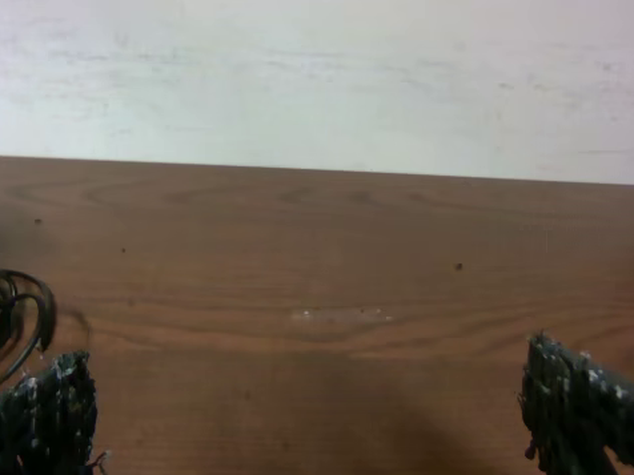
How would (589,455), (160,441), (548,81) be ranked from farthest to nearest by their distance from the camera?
1. (548,81)
2. (160,441)
3. (589,455)

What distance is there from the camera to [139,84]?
0.54 meters

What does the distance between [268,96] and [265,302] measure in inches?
11.86

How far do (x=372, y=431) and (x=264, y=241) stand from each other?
226 mm

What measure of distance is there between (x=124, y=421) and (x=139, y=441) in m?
0.02

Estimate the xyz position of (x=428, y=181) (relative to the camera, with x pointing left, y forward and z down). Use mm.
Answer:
(-151, 595, -76)

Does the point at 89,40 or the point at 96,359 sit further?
the point at 89,40

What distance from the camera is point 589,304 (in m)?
0.39

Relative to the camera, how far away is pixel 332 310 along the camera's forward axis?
361mm

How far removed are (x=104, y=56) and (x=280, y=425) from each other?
1.591ft

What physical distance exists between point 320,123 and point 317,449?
41.8 cm

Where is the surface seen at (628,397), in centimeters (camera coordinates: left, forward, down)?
(-4.7, 6.8, 2.4)

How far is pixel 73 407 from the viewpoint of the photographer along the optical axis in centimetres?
8.7

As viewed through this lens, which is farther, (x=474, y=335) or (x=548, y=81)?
(x=548, y=81)

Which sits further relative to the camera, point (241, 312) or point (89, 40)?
point (89, 40)

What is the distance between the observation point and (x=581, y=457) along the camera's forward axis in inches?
2.93

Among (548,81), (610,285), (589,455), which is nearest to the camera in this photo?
(589,455)

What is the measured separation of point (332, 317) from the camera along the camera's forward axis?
1.160 ft

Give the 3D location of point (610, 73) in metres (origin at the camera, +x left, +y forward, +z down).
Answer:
(-0.369, 0.555, -0.206)

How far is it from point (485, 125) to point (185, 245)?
0.42 meters

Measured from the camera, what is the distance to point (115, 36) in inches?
19.94

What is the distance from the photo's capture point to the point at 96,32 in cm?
50.3

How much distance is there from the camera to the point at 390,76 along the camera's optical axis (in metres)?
0.54
